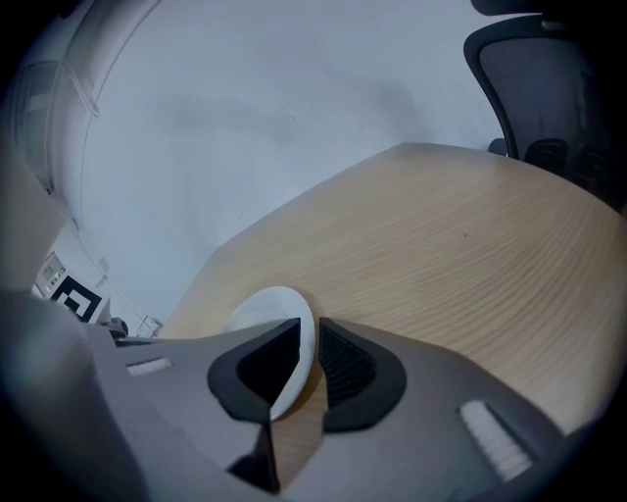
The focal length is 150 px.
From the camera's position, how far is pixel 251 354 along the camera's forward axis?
58 millimetres
